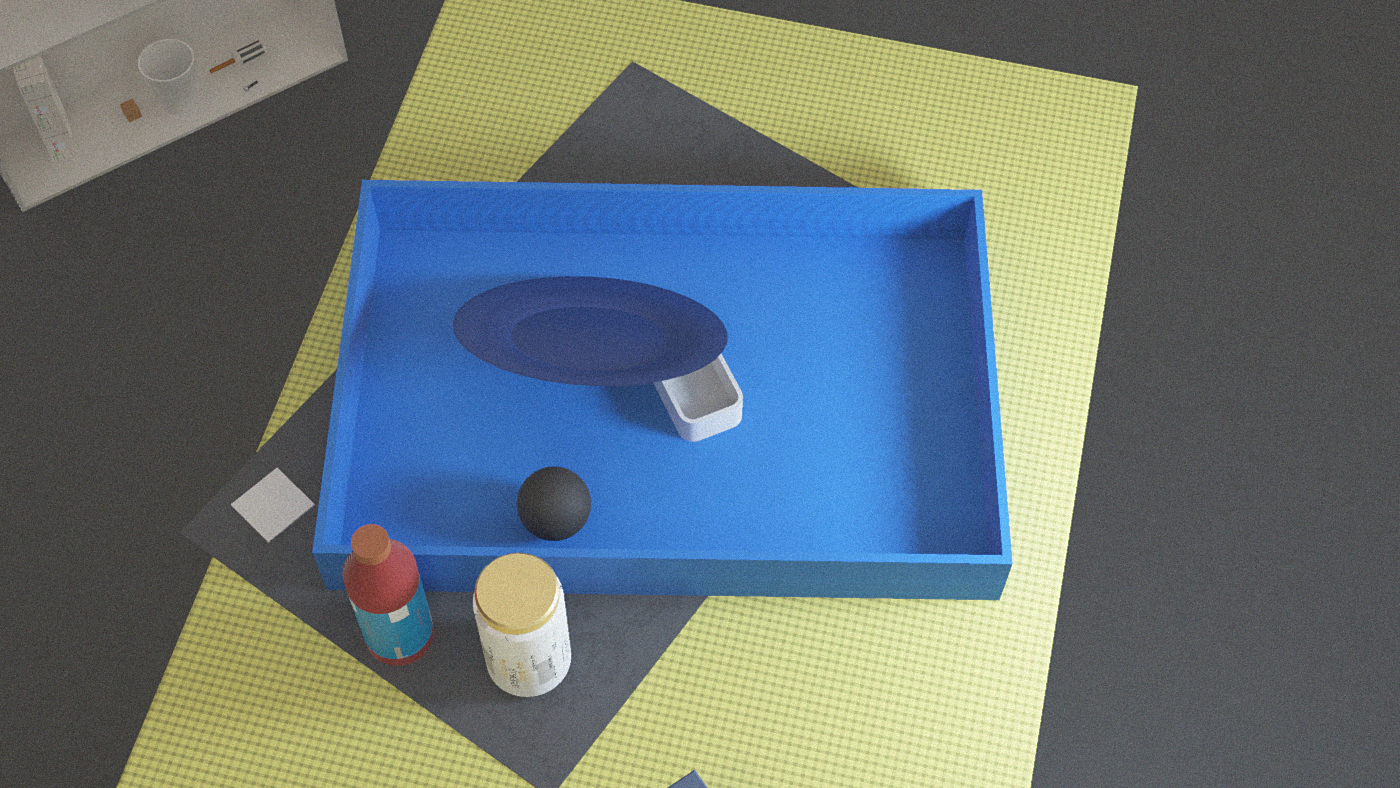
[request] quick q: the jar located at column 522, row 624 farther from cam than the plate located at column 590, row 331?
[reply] no
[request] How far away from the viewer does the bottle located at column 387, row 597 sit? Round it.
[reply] Around 1.5 meters.
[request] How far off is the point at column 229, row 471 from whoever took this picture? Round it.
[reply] The depth is 2.6 meters.
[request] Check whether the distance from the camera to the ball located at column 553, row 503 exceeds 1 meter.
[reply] yes
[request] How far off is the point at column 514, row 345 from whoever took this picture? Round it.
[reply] 1.7 meters from the camera.
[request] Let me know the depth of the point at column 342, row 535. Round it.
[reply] Maybe 1.7 meters.
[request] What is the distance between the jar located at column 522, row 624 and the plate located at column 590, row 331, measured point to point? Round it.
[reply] I get 0.3 meters.
